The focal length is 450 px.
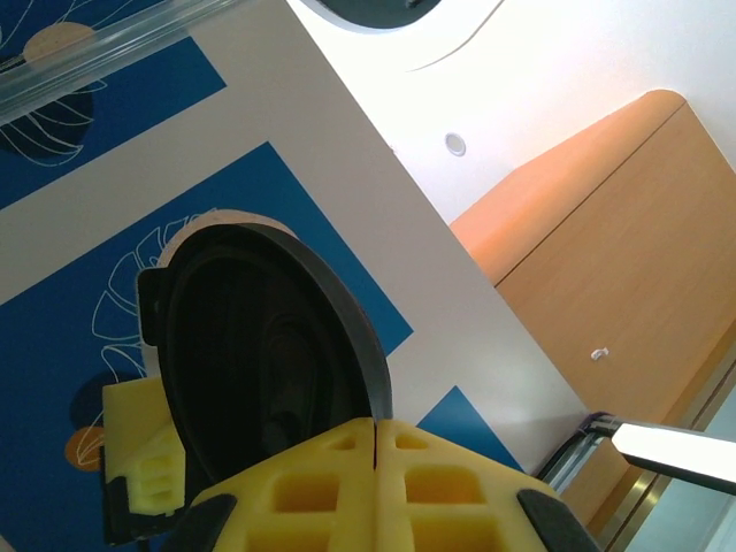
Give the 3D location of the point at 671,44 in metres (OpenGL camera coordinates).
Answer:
(0.898, 0.686, -1.330)

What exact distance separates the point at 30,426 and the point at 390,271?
574mm

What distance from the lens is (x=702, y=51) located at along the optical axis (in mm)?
1277

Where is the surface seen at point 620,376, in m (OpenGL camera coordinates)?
(0.655, -0.264, -1.168)

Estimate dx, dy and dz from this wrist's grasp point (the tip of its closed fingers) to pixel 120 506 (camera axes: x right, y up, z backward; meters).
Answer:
(-0.091, -0.049, -0.068)

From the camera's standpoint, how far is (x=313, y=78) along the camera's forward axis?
0.811 meters

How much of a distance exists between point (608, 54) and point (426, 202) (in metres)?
1.111

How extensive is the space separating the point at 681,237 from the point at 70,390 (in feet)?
5.005

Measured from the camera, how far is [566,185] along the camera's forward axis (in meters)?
1.236

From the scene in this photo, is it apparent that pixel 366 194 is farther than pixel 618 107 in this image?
No

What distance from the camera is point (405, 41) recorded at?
2.214 metres

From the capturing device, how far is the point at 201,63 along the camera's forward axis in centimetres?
74.3

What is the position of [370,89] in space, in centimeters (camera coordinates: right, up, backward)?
(1.3, 106.9, -259.0)

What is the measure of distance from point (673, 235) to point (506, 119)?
953mm

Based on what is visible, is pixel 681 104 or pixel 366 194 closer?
pixel 366 194

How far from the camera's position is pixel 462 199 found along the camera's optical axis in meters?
2.507

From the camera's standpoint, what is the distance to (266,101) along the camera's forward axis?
0.775 m

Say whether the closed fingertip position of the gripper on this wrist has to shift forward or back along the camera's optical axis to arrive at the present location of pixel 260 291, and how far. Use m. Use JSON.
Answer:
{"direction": "forward", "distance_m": 0.041}

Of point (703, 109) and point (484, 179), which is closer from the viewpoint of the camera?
point (703, 109)

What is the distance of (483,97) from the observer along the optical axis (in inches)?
80.64

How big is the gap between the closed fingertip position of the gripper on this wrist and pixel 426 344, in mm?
731

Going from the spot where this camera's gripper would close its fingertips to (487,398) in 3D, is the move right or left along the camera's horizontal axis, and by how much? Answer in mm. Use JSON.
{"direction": "right", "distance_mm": 217}

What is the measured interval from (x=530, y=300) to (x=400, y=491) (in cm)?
111.8

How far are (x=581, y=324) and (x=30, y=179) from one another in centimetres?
117.7

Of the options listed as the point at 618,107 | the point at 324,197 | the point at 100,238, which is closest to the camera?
the point at 100,238

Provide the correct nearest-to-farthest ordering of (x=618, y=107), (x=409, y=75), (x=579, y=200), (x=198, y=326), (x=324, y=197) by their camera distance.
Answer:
1. (x=198, y=326)
2. (x=324, y=197)
3. (x=579, y=200)
4. (x=618, y=107)
5. (x=409, y=75)

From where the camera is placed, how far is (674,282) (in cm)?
128.0
